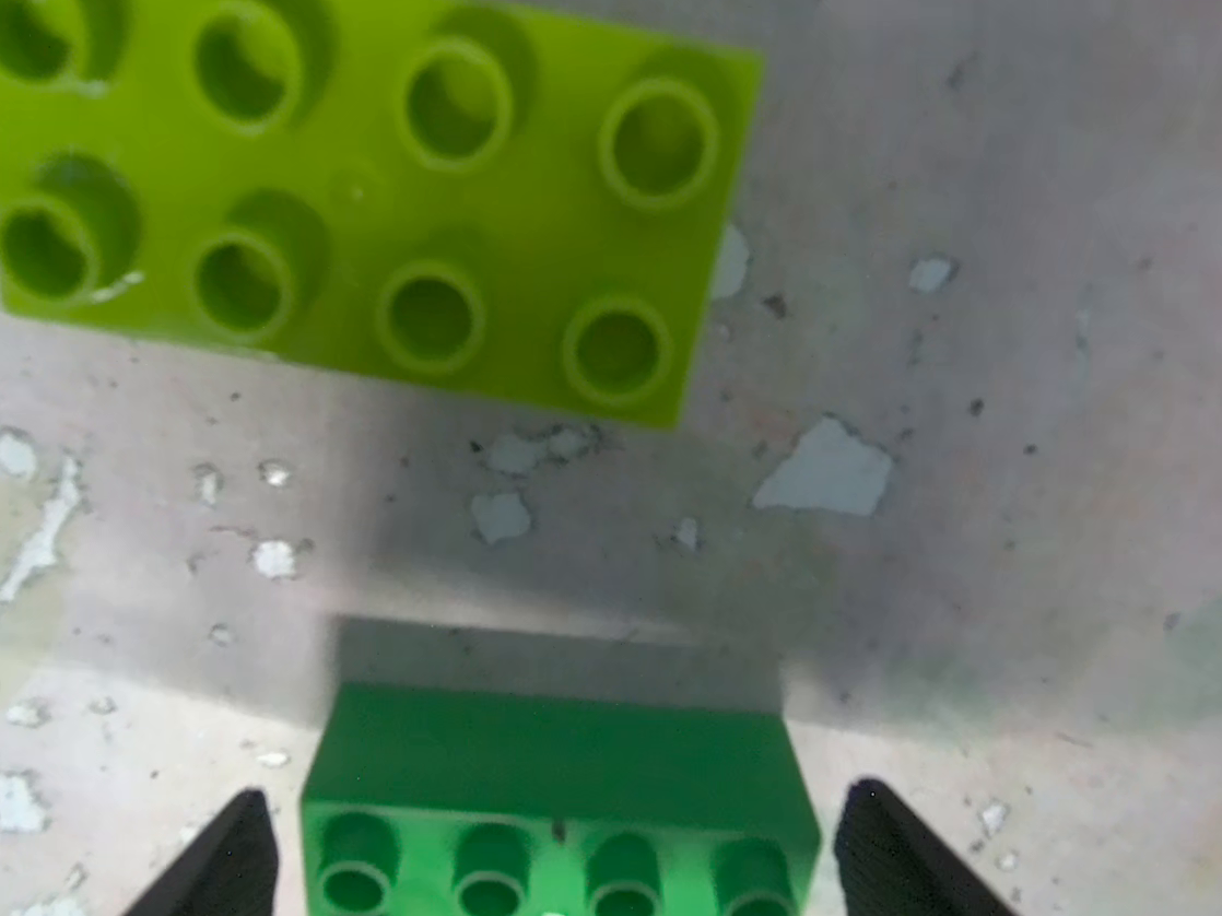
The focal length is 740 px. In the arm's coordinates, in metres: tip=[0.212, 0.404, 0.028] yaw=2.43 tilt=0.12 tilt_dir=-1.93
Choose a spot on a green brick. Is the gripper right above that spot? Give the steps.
Green brick: pixel (310, 163)
Where the gripper would land: (549, 812)
Error right in the image ≈ -0.021 m
Error up in the image ≈ 0.076 m
Image right, in the arm's axes = (cos(yaw), sin(yaw)) = (cos(2.43), sin(2.43)) = (-0.757, 0.653)
Image up, in the arm's axes = (-sin(yaw), cos(yaw)) = (-0.653, -0.757)
Move = error right · image right + error up · image up = -0.021 · (-0.757, 0.653) + 0.076 · (-0.653, -0.757) = (-0.034, -0.071) m
Goal = tip + move = (0.212, 0.404) + (-0.034, -0.071) = (0.178, 0.333) m
Distance to move = √((-0.034)² + (-0.071)²) = 0.079 m
Lined up (within 0.02 m)? 0.079 ≥ 0.02, so no
